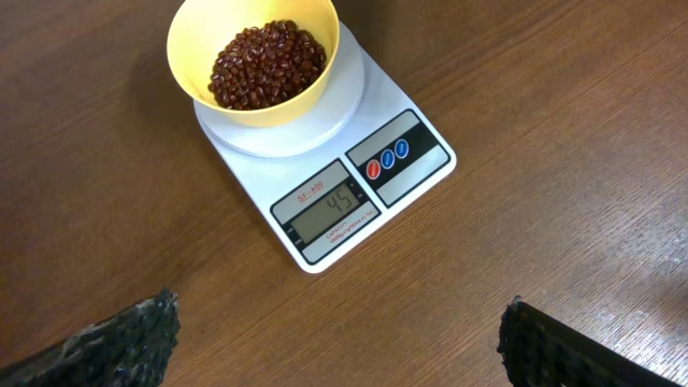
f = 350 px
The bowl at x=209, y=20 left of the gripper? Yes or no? yes
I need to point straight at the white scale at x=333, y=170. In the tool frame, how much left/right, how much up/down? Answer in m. The gripper should go 0.008 m to the left and 0.032 m down.
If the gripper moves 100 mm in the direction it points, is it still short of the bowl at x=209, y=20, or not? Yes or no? yes
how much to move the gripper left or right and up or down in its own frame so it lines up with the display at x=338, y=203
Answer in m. Aligning the claw with the display at x=338, y=203 in the end effector's frame takes 0.005 m to the left and 0.054 m down.
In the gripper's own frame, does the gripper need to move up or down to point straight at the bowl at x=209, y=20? To aim directly at the bowl at x=209, y=20, the end effector must shift, in its own frame, up.
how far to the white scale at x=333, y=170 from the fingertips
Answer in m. 0.188 m.
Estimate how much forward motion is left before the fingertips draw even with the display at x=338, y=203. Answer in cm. That'd be 17.0 cm.
